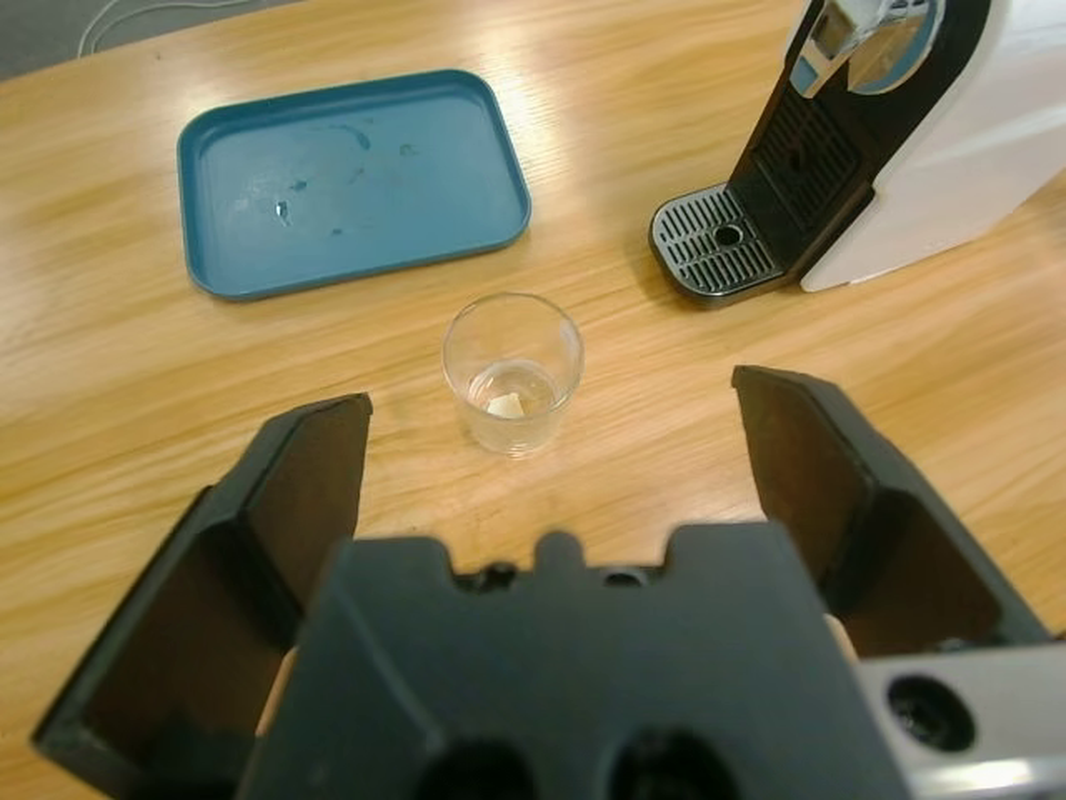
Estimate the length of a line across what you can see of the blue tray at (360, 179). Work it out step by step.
Actual size ≈ 24.2 cm
Edge pixels: (182, 213), (512, 147)
Apparent size = √((512 − 182)² + (213 − 147)²) = 337 px
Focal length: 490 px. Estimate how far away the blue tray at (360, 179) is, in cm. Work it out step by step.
Depth = focal length × actual size / apparent size = 490 × 24.2 / 337 = 35.2 cm
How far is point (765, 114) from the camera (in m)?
0.303
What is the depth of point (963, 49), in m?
0.191
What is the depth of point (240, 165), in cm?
36.7
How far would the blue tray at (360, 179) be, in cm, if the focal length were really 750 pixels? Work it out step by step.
Depth = focal length × actual size / apparent size = 750 × 24.2 / 337 = 53.9 cm
